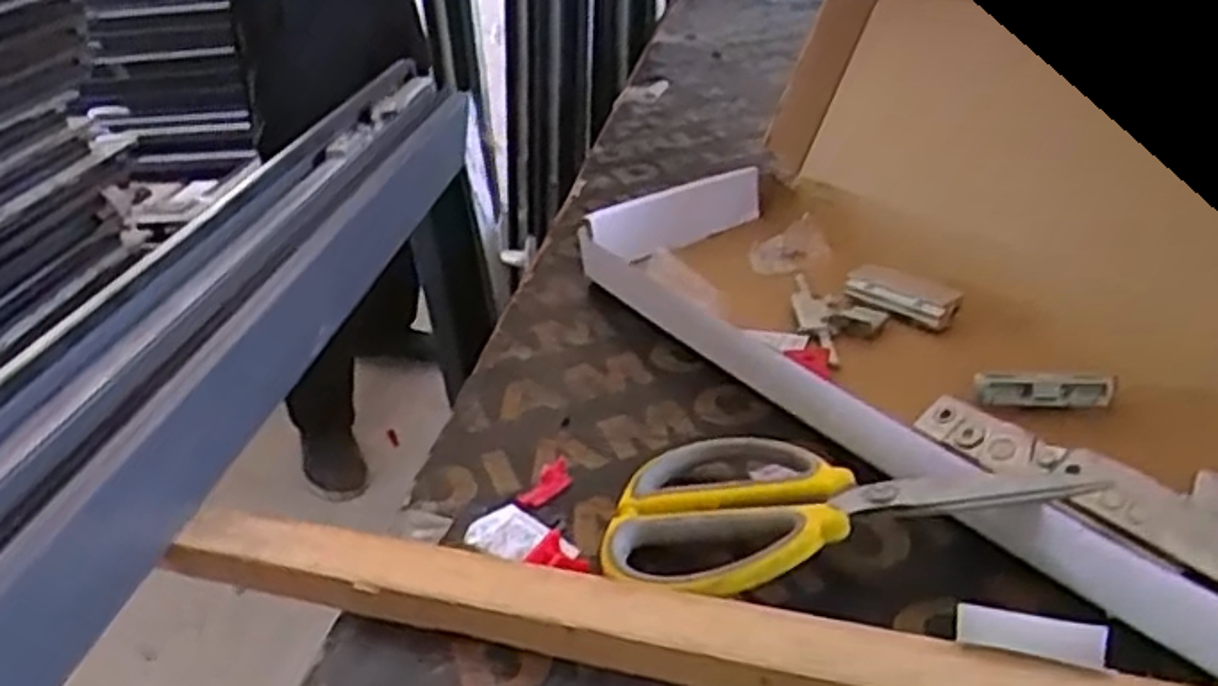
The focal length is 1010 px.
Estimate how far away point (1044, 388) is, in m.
0.417
